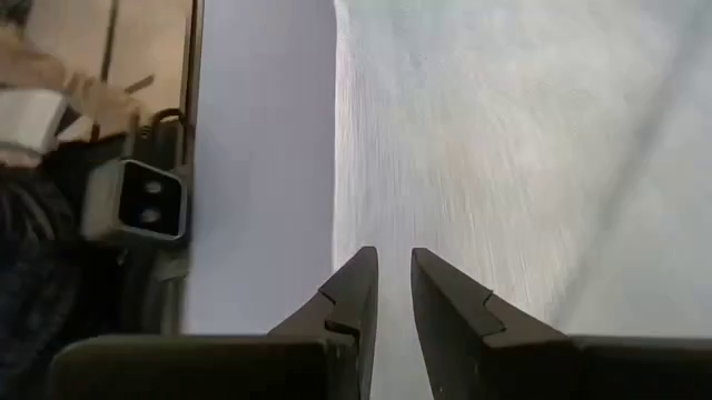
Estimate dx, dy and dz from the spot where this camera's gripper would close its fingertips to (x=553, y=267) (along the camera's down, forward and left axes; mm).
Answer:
(10, 44, -74)

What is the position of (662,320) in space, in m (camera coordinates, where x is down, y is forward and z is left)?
(0.045, 0.134, -0.115)

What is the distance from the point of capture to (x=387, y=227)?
18.8 cm

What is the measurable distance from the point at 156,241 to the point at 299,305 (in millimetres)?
103

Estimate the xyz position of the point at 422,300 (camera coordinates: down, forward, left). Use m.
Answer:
(0.024, 0.089, -0.016)

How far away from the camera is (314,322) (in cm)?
6.1

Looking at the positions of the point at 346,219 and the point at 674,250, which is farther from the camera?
the point at 346,219

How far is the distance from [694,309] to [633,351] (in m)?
0.139

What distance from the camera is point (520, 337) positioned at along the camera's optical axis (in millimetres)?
58

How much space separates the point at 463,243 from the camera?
0.559ft

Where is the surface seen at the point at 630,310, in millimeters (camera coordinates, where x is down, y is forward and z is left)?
(43, 141, -108)

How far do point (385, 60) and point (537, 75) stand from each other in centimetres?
9.1

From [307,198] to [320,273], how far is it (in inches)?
1.89

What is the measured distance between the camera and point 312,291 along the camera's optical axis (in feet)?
0.630

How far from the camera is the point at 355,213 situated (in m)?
0.198

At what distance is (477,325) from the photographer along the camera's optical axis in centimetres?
6.4

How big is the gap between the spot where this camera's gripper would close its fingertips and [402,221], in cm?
7.8

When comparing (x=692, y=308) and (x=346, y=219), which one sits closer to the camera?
(x=692, y=308)

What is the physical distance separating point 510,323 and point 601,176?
0.130m

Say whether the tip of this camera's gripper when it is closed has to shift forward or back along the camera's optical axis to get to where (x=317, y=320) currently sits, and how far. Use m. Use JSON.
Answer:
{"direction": "back", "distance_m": 0.047}

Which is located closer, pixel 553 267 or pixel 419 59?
pixel 553 267

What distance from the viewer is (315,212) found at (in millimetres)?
211

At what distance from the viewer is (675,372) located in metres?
0.034

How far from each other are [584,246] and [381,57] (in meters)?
0.161

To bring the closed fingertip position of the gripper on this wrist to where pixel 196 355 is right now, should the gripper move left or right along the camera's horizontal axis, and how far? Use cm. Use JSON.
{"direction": "left", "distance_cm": 2.6}
